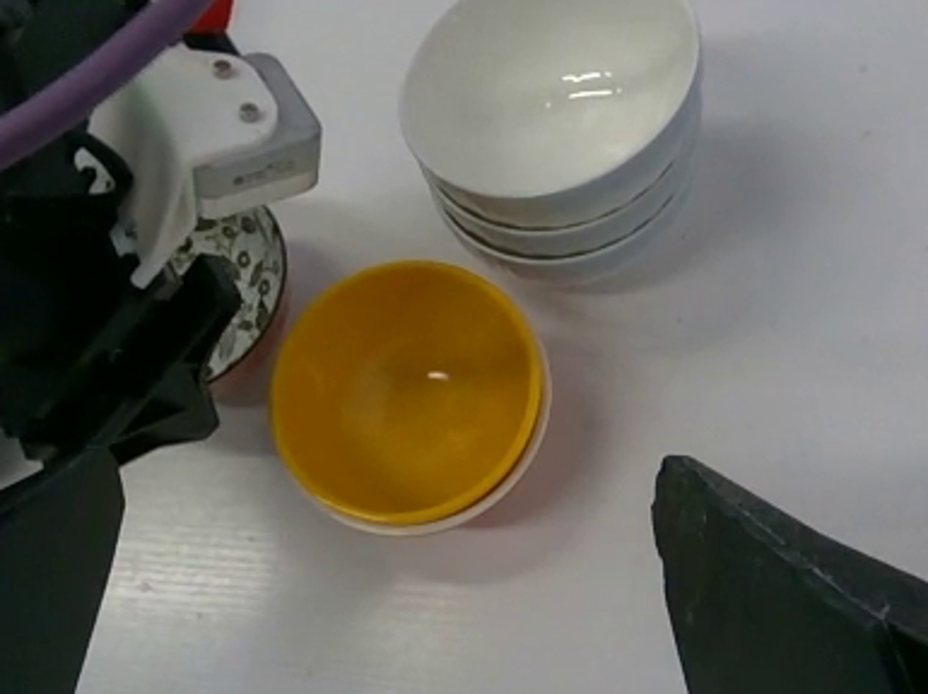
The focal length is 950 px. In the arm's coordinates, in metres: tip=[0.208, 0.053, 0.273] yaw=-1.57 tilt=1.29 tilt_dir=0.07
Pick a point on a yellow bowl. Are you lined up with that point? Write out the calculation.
Yellow bowl: pixel (408, 386)
Where the gripper would land if lowered vertically: (570, 650)
Offset right in the picture ≈ -0.061 m
Offset up in the picture ≈ 0.111 m
Picture right, in the arm's axes = (cos(yaw), sin(yaw)) = (cos(-1.57), sin(-1.57)) = (0.001, -1.000)
Picture up, in the arm's axes = (-sin(yaw), cos(yaw)) = (1.000, 0.001)
Move = offset right × picture right + offset up × picture up = -0.061 × (0.001, -1.000) + 0.111 × (1.000, 0.001) = (0.111, 0.061) m
Target = tip + move = (0.208, 0.053) + (0.111, 0.061) = (0.319, 0.114) m
Distance to move = √(0.111² + 0.061²) = 0.127 m
Lined up (within 0.02 m)? 0.127 ≥ 0.02, so no
